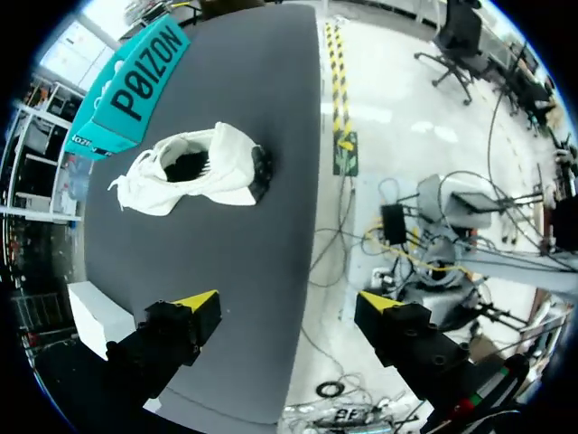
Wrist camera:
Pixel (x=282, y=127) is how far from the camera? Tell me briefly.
Roughly 277 millimetres.

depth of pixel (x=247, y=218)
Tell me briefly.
273 millimetres or so.

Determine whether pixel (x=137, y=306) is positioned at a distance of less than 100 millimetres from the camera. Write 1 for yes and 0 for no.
0

